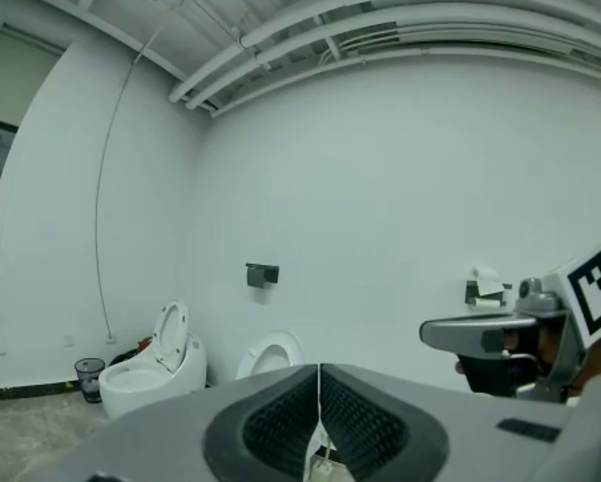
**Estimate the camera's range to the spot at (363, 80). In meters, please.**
The estimated depth of the spot at (363, 80) from the camera is 1.14 m.

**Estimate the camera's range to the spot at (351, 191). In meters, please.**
The estimated depth of the spot at (351, 191) from the camera is 1.02 m.

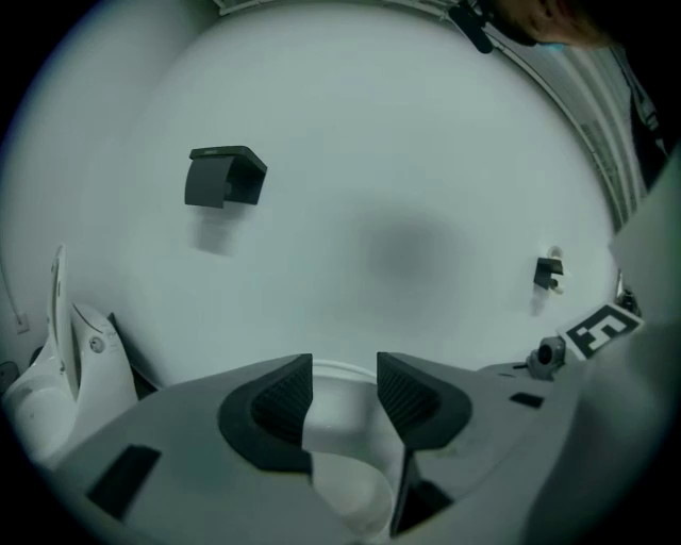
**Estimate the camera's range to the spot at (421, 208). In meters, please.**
The estimated depth of the spot at (421, 208) from the camera is 0.36 m.

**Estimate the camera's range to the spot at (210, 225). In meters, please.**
The estimated depth of the spot at (210, 225) from the camera is 0.35 m.

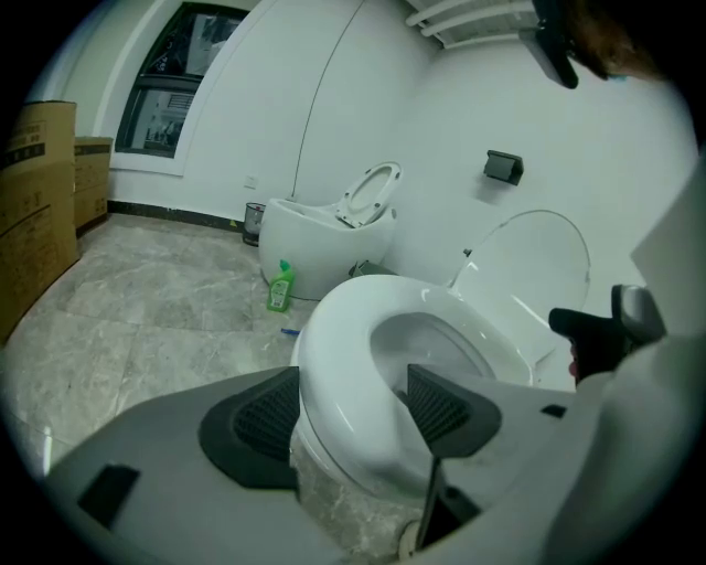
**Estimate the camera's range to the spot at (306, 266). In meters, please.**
The estimated depth of the spot at (306, 266) from the camera is 0.68 m.

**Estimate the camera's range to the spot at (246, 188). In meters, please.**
The estimated depth of the spot at (246, 188) from the camera is 0.99 m.

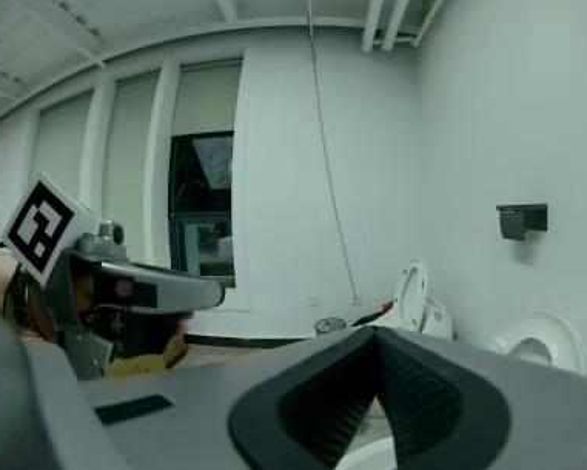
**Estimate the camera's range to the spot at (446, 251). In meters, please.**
The estimated depth of the spot at (446, 251) from the camera is 1.28 m.

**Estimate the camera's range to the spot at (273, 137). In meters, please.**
The estimated depth of the spot at (273, 137) from the camera is 1.81 m.

